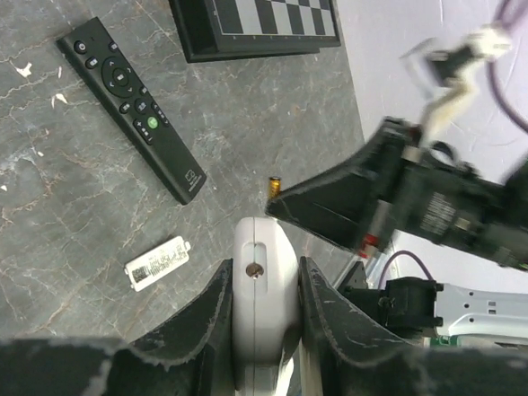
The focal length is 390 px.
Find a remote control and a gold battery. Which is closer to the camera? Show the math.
Remote control: pixel (90, 48), depth ≈ 26.4 cm
Gold battery: pixel (275, 181), depth ≈ 32.5 cm
Depths: 26.4 < 32.5
Answer: remote control
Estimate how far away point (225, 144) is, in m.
0.401
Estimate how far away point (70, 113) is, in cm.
26.3
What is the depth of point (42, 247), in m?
0.243
